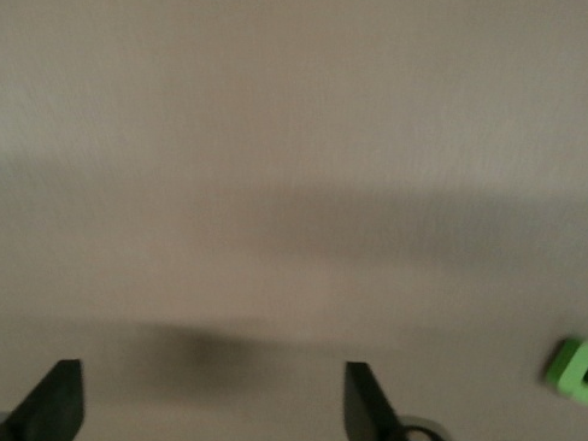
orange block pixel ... No orange block in view.
